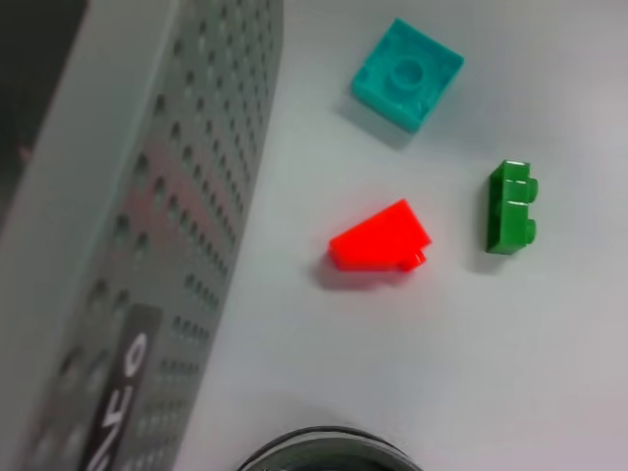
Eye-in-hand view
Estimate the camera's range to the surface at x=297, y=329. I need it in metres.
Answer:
approximately 0.218 metres
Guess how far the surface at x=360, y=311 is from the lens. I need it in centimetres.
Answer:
approximately 21.9 centimetres
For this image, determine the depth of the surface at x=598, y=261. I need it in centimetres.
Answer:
approximately 22.4 centimetres
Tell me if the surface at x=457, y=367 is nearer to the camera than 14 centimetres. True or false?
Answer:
false
